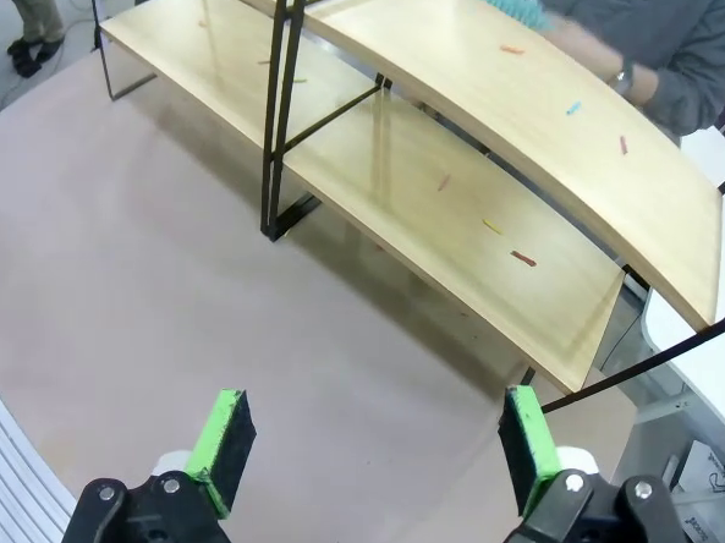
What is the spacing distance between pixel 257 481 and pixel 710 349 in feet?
2.85

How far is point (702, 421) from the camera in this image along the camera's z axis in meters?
1.56

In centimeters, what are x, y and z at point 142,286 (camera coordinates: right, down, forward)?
(-28.4, 1.9, 52.3)

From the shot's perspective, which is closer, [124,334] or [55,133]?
[124,334]

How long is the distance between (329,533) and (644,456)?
1.63 m

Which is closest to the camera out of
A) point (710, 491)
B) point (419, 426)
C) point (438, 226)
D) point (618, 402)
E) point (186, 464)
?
point (186, 464)

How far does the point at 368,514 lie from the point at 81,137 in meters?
0.70

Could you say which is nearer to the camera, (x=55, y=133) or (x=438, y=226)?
(x=438, y=226)

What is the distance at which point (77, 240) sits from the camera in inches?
20.89

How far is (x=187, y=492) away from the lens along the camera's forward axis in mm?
84

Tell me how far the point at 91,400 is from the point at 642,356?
199.2 cm

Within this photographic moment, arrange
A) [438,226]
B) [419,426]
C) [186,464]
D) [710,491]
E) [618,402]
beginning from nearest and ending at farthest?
[186,464], [438,226], [419,426], [618,402], [710,491]

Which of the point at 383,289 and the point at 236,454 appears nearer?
the point at 236,454

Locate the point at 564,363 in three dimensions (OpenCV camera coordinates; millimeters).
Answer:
(206, 94, 414)

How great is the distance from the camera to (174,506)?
0.08 meters

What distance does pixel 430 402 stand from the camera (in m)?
0.53

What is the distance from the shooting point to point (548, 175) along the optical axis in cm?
27.6

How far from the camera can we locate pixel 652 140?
13.32 inches

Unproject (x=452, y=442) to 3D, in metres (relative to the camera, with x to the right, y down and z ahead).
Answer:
(0.112, 0.212, 0.516)

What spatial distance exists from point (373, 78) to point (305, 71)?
0.09 metres

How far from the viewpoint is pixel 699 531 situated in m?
1.15

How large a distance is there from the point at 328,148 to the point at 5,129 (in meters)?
0.64

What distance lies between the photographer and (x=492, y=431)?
531 mm
